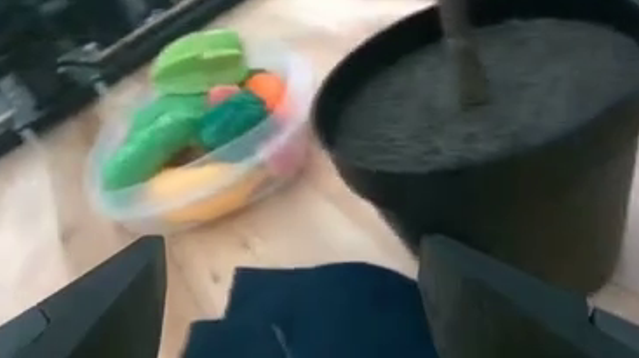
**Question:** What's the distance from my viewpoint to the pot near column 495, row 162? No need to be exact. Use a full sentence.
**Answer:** Along the camera's viewing axis, the pot near column 495, row 162 is 174 mm out.

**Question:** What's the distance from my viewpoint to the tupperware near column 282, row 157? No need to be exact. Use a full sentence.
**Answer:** Along the camera's viewing axis, the tupperware near column 282, row 157 is 359 mm out.

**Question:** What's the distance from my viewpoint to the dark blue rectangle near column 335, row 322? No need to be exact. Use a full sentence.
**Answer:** Along the camera's viewing axis, the dark blue rectangle near column 335, row 322 is 251 mm out.

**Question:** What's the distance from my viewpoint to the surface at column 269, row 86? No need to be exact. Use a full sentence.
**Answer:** Along the camera's viewing axis, the surface at column 269, row 86 is 404 mm out.

